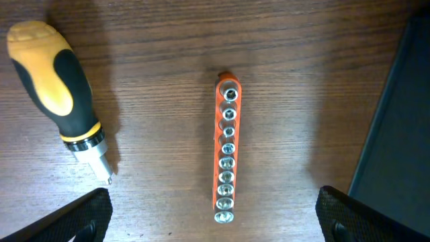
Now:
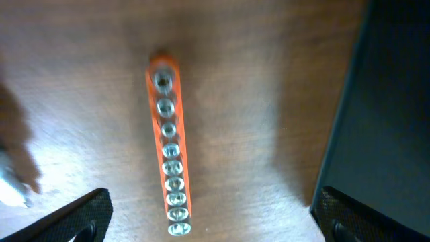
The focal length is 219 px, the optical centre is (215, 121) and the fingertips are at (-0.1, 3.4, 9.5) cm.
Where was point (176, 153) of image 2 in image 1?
[232, 151]
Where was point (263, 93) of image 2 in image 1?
[305, 107]
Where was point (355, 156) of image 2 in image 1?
[387, 167]
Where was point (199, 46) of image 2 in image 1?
[256, 69]
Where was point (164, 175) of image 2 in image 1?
[218, 169]
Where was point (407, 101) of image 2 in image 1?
out of view
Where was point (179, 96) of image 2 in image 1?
[239, 106]
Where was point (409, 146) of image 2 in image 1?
out of view
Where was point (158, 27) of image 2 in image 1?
[228, 54]
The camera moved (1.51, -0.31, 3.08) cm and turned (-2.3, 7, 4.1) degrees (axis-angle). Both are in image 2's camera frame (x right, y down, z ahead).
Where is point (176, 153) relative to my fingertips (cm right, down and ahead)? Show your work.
Same point in image 1: (232, 151)
Lens distortion: small
Corrected for the turn = (232, 151) rotated by (2.3, -7, -4.1) degrees = (207, 142)
Shift in x = 207 - 176 = 31 px
Pixels from centre = 207 - 215 = -8 px
Depth = (focal length · move right - pixels from centre · move ahead) / shift = (219 · 1.51 - (-8) · 3.08) / 31 = (330.69 - (-24.64)) / 31 = 355.33 / 31 = 11.5 cm
Right of the camera = (x - centre x) · depth / focal length = (176 - 215) · 11.5 / 219 = -2.0 cm
Down from the camera = (y - centre y) · depth / focal length = (153 - 121) · 11.5 / 219 = 1.7 cm
Offset = (right, down, depth) - fingertips = (-2.0, 1.7, 11.5) - (-0.1, 3.4, 9.5) = (-1.9, -1.7, 2.0) cm
Between the fingers? no
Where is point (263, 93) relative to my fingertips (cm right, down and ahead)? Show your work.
Same point in image 1: (305, 107)
Lens distortion: small
Corrected for the turn = (305, 107) rotated by (2.3, -7, -4.1) degrees = (274, 94)
Shift in x = 274 - 263 = 11 px
Pixels from centre = 274 - 215 = 59 px
Depth = (focal length · move right - pixels from centre · move ahead) / shift = (219 · 1.51 - 59 · 3.08) / 11 = (330.69 - 181.72) / 11 = 148.97 / 11 = 13.5 cm
Right of the camera = (x - centre x) · depth / focal length = (263 - 215) · 13.5 / 219 = 3.0 cm
Down from the camera = (y - centre y) · depth / focal length = (93 - 121) · 13.5 / 219 = -1.7 cm
Offset = (right, down, depth) - fingertips = (3.0, -1.7, 13.5) - (-0.1, 3.4, 9.5) = (3.1, -5.1, 4.0) cm
Between the fingers? no
